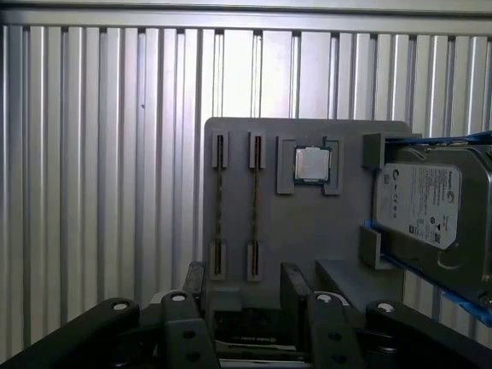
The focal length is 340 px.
Suppose a tracker confused the two and placed the hard drive at the processor chip seen at x=310, y=158's location. In the image, is its error toward the left or right?
Answer:
left
In the horizontal range covered by the processor chip seen at x=310, y=158 and the hard drive, is the processor chip seen at x=310, y=158 at the right or left end?
Answer:
left
